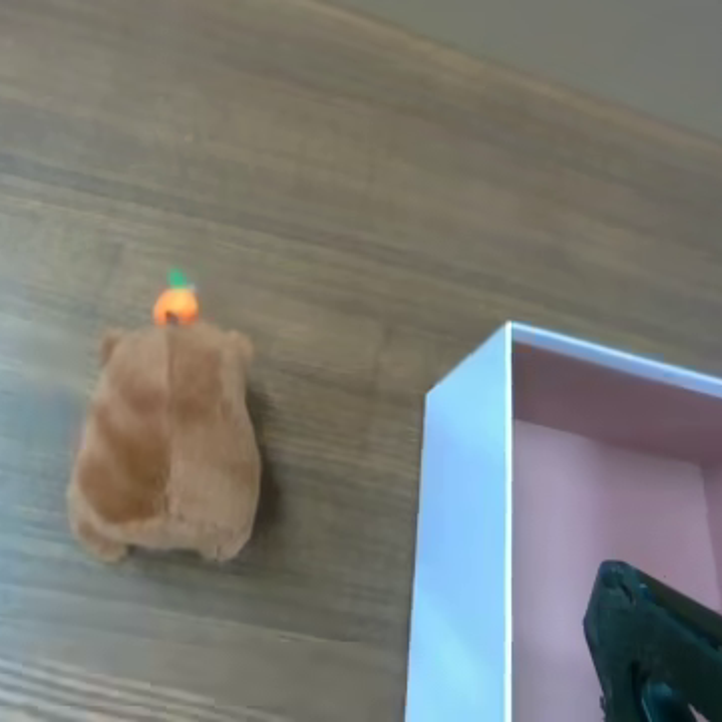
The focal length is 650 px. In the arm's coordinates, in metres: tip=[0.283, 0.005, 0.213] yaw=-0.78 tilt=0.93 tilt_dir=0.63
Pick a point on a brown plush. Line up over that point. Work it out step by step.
Brown plush: pixel (165, 484)
Spot straight below the gripper: (165, 653)
Offset right in the picture ≈ -0.010 m
Offset up in the picture ≈ 0.057 m
Picture right, in the arm's axes = (cos(yaw), sin(yaw)) = (cos(-0.78), sin(-0.78)) = (0.711, -0.703)
Picture up, in the arm's axes = (-sin(yaw), cos(yaw)) = (0.703, 0.711)
Move = offset right * picture right + offset up * picture up = -0.010 * (0.711, -0.703) + 0.057 * (0.703, 0.711) = (0.033, 0.048) m
Goal = tip + move = (0.283, 0.005) + (0.033, 0.048) = (0.316, 0.053) m
Length of the move = sqrt(0.033^2 + 0.048^2) = 0.058 m
Already lined up (within 0.02 m)? 0.058 >= 0.02, so no
